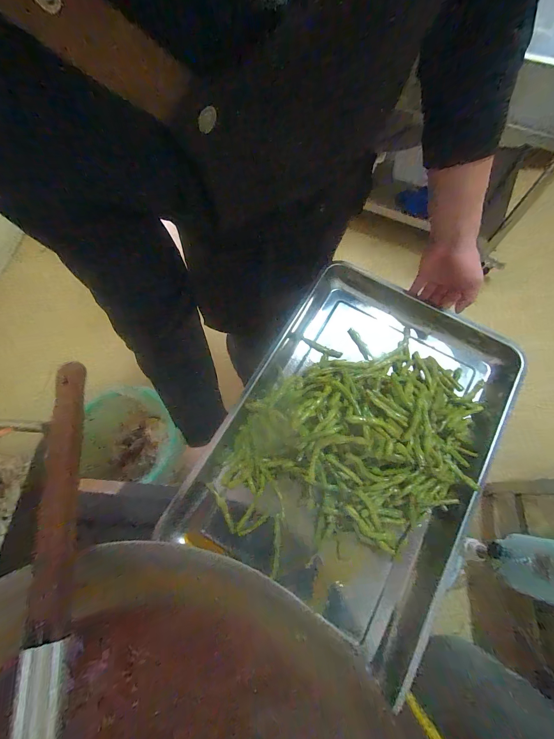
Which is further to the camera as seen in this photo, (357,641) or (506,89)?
(357,641)

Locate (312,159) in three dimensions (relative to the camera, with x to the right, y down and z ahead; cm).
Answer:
(5.7, -33.6, 47.5)

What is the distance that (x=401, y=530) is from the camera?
447mm

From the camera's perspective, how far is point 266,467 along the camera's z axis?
0.48 metres

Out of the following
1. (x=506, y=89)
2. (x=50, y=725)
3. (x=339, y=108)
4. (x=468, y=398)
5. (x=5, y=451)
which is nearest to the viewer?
(x=50, y=725)

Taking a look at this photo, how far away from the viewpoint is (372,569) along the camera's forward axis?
1.445 feet

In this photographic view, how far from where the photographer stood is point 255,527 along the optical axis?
0.46 metres

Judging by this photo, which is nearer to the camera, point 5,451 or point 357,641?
point 357,641

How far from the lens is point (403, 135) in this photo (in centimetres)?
41.2

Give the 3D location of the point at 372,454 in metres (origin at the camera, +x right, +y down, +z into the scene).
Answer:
(0.129, 0.114, 0.401)

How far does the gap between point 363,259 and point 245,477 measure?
0.43m

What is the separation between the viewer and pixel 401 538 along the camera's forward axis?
448 millimetres

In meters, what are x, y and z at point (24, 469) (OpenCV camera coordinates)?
(-0.628, 0.249, 0.740)

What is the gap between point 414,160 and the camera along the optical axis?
418 millimetres

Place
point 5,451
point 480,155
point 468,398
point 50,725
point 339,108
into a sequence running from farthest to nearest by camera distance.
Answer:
point 5,451 → point 468,398 → point 339,108 → point 480,155 → point 50,725

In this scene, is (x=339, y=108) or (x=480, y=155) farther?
(x=339, y=108)

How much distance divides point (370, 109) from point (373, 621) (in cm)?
71.1

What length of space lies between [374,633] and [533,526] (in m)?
0.74

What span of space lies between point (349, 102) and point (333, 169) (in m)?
0.08

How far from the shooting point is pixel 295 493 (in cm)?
48.5

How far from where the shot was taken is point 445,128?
0.38 meters

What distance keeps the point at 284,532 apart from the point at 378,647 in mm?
184

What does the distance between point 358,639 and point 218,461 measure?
31.2 cm
